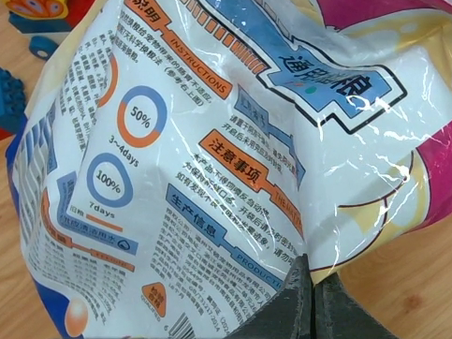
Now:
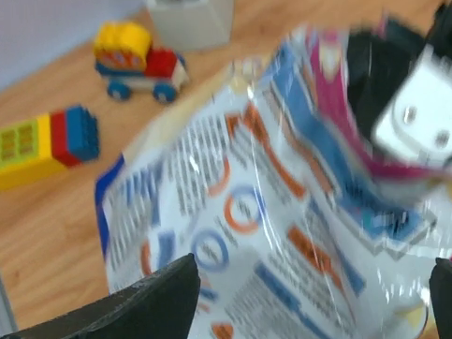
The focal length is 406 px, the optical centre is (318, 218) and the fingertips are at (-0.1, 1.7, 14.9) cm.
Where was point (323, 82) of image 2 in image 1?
out of view
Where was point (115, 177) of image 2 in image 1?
[21, 137]
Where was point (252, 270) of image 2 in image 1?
[163, 198]
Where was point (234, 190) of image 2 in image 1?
[126, 95]
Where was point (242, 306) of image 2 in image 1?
[167, 254]
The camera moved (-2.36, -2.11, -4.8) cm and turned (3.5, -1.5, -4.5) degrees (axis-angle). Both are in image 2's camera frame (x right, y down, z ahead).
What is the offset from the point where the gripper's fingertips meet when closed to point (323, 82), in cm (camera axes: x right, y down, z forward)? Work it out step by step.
Match in image 1: out of view, so can't triangulate
Depth ≈ 19.1 cm
Right of the camera = (x − centre x) × depth ÷ focal length = (323 − 318) × 19.1 ÷ 406 = 0.2 cm
Down from the camera = (y − centre y) × depth ÷ focal length = (82 − 218) × 19.1 ÷ 406 = -6.4 cm
Offset = (right, down, depth) − fingertips = (0.2, -6.4, 19.1) − (-0.1, 1.7, 14.9) = (0.3, -8.1, 4.2) cm
Would closing now pinch that exact spot? no
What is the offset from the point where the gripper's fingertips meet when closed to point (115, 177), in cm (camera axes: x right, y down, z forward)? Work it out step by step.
Match in image 1: (21, 137)
Lens distortion: small
Without the rotation = (21, 137) rotated by (-3.5, 1.5, 4.5) degrees = (46, 142)
Parallax in x = 46 − 115 = -69 px
Pixels from centre = 46 − 318 = -272 px
Depth = (focal length × move right − pixels from centre × move ahead) ÷ parallax = (406 × (-2.36) − (-272) × (-4.8)) ÷ (-69) = (-958.16 − 1305.6) ÷ (-69) = -2263.76 ÷ (-69) = 32.8 cm
Right of the camera ≈ -16.5 cm
Down from the camera ≈ -3.4 cm
Offset = (right, down, depth) − fingertips = (-16.5, -3.4, 32.8) − (-0.1, 1.7, 14.9) = (-16.4, -5.1, 17.9) cm
Would closing now pinch that exact spot? no
